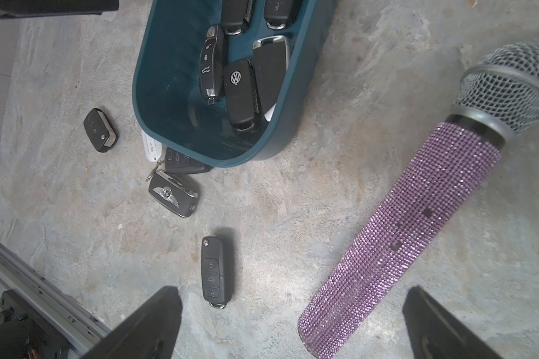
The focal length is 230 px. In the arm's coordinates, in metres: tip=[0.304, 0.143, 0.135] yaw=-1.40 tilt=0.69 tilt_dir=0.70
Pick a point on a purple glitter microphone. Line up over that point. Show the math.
Purple glitter microphone: at (416, 210)
Where the gripper would land: (345, 239)
Offset right in the image ≈ 0.054 m
Offset up in the image ≈ 0.028 m
Image right, in the arm's axes = (cos(yaw), sin(yaw)) = (cos(-1.40), sin(-1.40)) = (0.170, -0.985)
Image up, in the arm's axes = (-sin(yaw), cos(yaw)) = (0.985, 0.170)
Move = offset right · image right + offset up · image up = 0.054 · (0.170, -0.985) + 0.028 · (0.985, 0.170) = (0.037, -0.048) m
Goal = tip + move = (0.304, 0.143) + (0.037, -0.048) = (0.341, 0.095) m
Length of the move = √(0.037² + (-0.048)²) = 0.061 m
Already lined up (within 0.02 m)? 0.061 ≥ 0.02, so no
